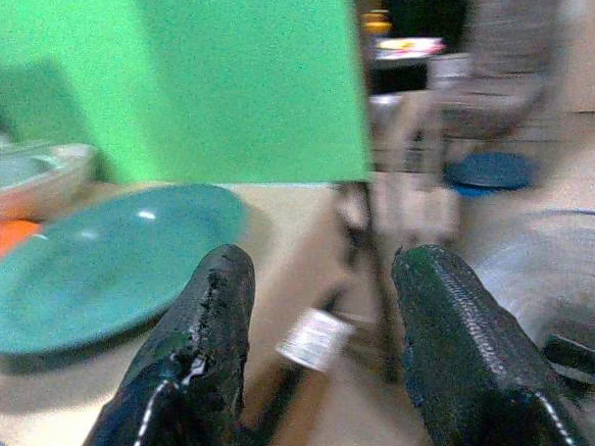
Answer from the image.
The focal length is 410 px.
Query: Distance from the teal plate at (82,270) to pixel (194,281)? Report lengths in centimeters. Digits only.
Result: 32.0
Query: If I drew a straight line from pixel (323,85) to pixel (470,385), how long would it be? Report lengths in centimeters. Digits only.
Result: 33.7
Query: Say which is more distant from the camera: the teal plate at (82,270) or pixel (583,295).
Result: pixel (583,295)
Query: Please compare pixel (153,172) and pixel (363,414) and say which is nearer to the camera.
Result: pixel (153,172)
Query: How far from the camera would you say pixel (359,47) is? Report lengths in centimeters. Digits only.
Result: 34.3
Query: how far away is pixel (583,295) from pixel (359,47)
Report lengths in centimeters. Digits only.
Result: 51.0
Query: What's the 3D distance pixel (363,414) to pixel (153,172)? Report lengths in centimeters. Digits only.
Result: 68.3
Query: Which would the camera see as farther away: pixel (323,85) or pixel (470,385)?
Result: pixel (323,85)
